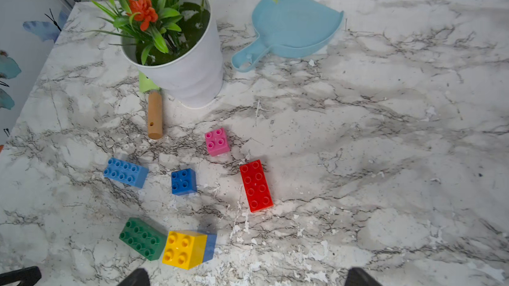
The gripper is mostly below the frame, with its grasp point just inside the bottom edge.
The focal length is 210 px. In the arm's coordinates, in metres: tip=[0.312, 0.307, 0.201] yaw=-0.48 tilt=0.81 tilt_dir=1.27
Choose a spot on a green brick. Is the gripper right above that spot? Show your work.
Green brick: pixel (139, 235)
Where the gripper would land: (268, 255)
Gap right in the image: about -0.184 m
Gap up in the image: about 0.022 m
Image right, in the arm's axes = (cos(yaw), sin(yaw)) = (cos(-0.48), sin(-0.48)) = (0.887, -0.462)
Image up, in the arm's axes = (-sin(yaw), cos(yaw)) = (0.462, 0.887)
Move = gap right * image right + gap up * image up = -0.184 * (0.887, -0.462) + 0.022 * (0.462, 0.887) = (-0.153, 0.105) m
New position = tip + move = (0.312, 0.307) + (-0.153, 0.105) = (0.159, 0.412) m
Distance to move = sqrt((-0.153)^2 + 0.105^2) = 0.186 m
Lined up (within 0.02 m)? 0.186 >= 0.02, so no
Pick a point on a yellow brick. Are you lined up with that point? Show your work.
Yellow brick: pixel (186, 243)
Where the gripper would land: (268, 255)
Gap right in the image: about -0.082 m
Gap up in the image: about 0.015 m
Image right, in the arm's axes = (cos(yaw), sin(yaw)) = (cos(-0.48), sin(-0.48)) = (0.887, -0.462)
Image up, in the arm's axes = (-sin(yaw), cos(yaw)) = (0.462, 0.887)
Move = gap right * image right + gap up * image up = -0.082 * (0.887, -0.462) + 0.015 * (0.462, 0.887) = (-0.066, 0.051) m
New position = tip + move = (0.312, 0.307) + (-0.066, 0.051) = (0.246, 0.358) m
Distance to move = sqrt((-0.066)^2 + 0.051^2) = 0.083 m
Lined up (within 0.02 m)? 0.083 >= 0.02, so no
